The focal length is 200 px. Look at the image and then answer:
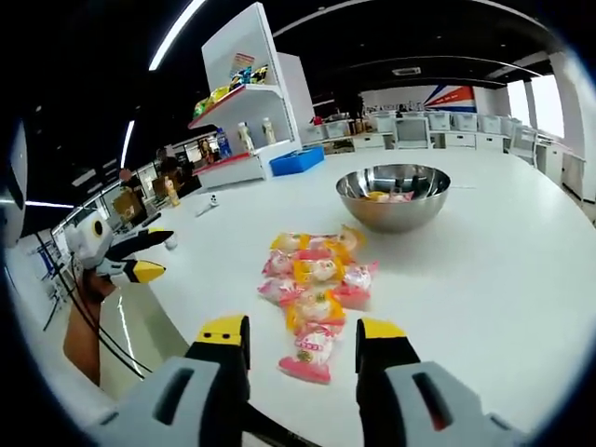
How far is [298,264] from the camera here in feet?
0.91

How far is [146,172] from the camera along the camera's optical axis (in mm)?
4790

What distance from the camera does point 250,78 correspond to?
2.873 ft

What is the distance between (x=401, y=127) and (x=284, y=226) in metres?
2.21

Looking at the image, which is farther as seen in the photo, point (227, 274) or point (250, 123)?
point (250, 123)

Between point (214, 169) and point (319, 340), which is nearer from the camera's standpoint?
point (319, 340)

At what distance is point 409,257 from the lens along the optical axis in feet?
0.85

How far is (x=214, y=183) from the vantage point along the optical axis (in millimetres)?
1260

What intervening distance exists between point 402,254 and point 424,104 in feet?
23.75

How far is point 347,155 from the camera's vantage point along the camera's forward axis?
106.4 centimetres

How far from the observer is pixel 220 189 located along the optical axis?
116.2 cm

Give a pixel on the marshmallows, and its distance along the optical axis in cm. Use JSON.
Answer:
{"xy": [313, 287], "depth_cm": 24.0}

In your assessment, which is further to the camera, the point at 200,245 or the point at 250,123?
the point at 250,123

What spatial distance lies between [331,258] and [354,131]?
258.2 centimetres

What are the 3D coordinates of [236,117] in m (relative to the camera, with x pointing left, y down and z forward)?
(0.508, -0.762, 1.190)

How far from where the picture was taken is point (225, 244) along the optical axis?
17.49 inches

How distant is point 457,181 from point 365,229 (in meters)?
0.37

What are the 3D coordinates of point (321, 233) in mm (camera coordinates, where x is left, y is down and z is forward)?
(-29, 17, 385)
